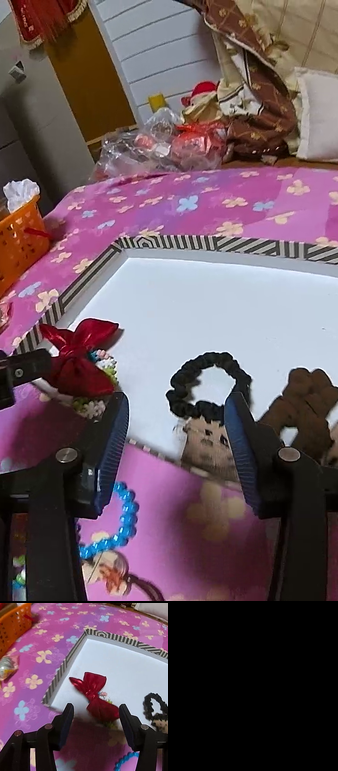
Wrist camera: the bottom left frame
Could you work out the distance between the white pillow near (x=157, y=604) and the black scrunchie near (x=157, y=706)?
(A) 0.800 metres
(B) 0.521 metres
Answer:
A
Now find how far the spot at (x=41, y=603) is from the red bow hair clip near (x=95, y=692).
(A) 1.957 metres
(B) 0.624 metres
(C) 3.466 metres
(D) 1.105 metres
Answer:
B
i need the depth for the red bow hair clip near (x=95, y=692)
(A) 0.090 metres
(B) 0.181 metres
(C) 0.364 metres
(D) 0.045 metres
Answer:
B
